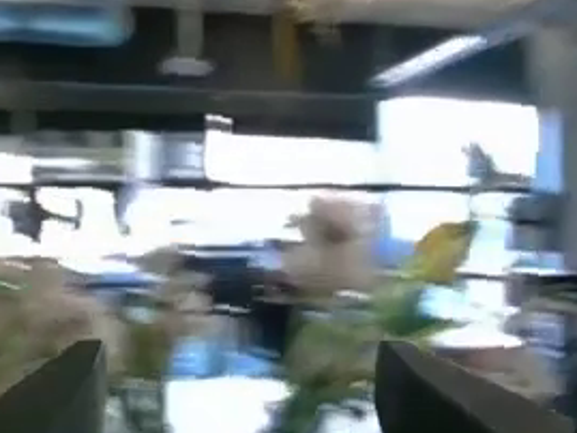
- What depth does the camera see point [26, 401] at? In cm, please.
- Maybe 7.7 centimeters.
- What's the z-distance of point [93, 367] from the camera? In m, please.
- 0.090 meters, roughly.
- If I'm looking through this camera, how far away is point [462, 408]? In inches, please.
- Close to 3.3 inches.
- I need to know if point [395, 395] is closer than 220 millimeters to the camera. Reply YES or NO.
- YES.
